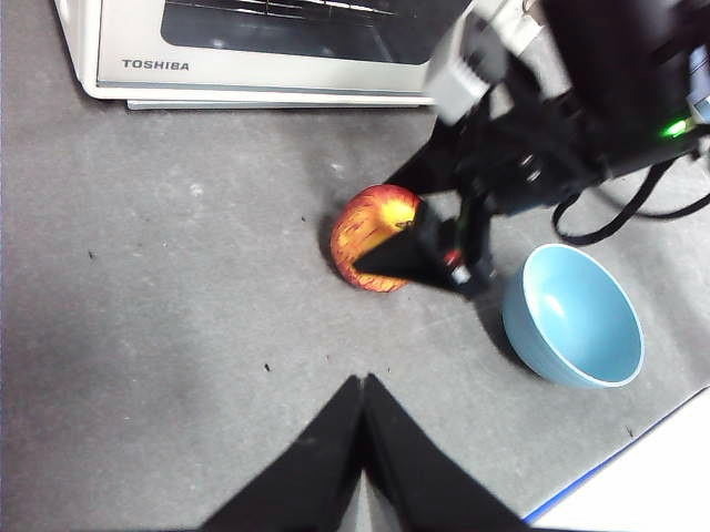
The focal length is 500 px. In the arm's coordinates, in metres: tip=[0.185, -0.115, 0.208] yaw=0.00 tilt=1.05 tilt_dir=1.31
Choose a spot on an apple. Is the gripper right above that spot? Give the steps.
Apple: at (374, 235)
Going straight down, the gripper lands at: (217, 524)
Error right in the image ≈ 0.064 m
Error up in the image ≈ 0.168 m
Image right, in the arm's axes = (cos(yaw), sin(yaw)) = (cos(0.00), sin(0.00)) = (1.000, 0.000)
Image up, in the arm's axes = (-sin(yaw), cos(yaw)) = (0.000, 1.000)
Move = error right · image right + error up · image up = 0.064 · (1.000, 0.000) + 0.168 · (0.000, 1.000) = (0.064, 0.168) m
New position = tip + move = (0.185, -0.115) + (0.064, 0.168) = (0.249, 0.053) m
Length of the move = √(0.064² + 0.168²) = 0.180 m
Lined up (within 0.02 m)? 0.180 ≥ 0.02, so no
